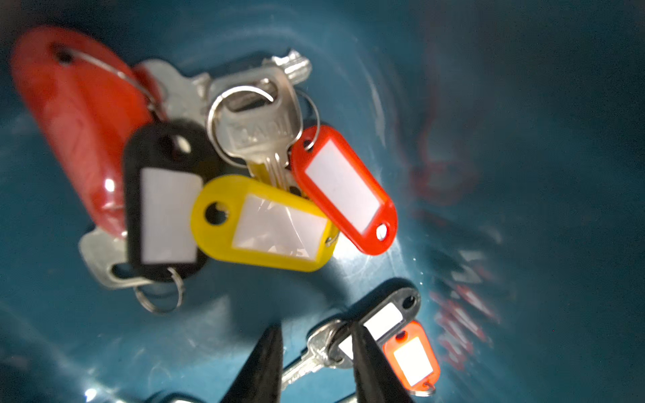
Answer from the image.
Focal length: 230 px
Distance of point (123, 278) from the lens? Report lengths in m.
0.072 meters

Camera distance of point (367, 238)? Report lengths in m.
0.081 meters

What's the z-distance of point (268, 101) from the camera? Report lengths in m.
0.063 meters

Point (132, 369) vs point (142, 161): is the first one farther from the camera? (yes/no)
yes

Range to point (289, 204)? Report lengths in m.
0.069 meters

How far back from the lens is point (199, 183)? Report lengths in m.
0.066 meters

